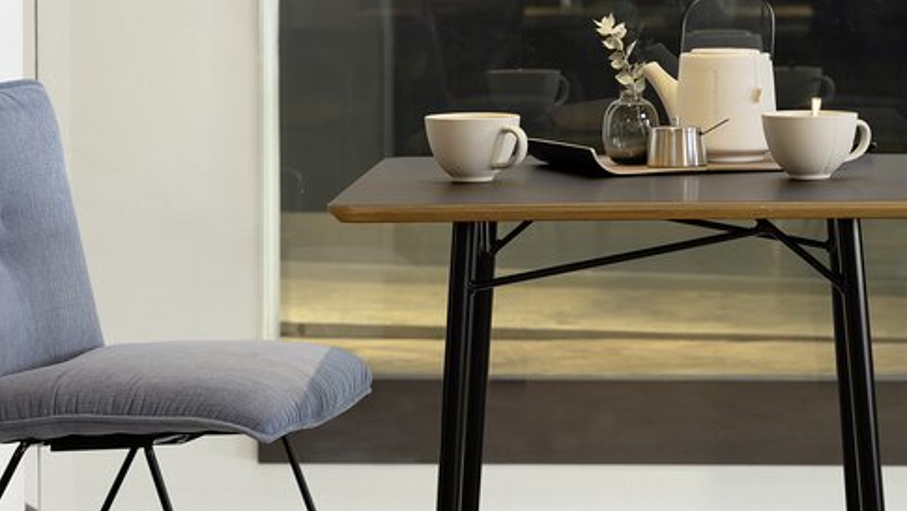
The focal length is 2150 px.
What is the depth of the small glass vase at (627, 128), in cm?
299.8
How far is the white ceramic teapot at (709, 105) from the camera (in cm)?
303.3
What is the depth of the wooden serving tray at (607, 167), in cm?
296.9
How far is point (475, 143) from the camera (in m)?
2.803
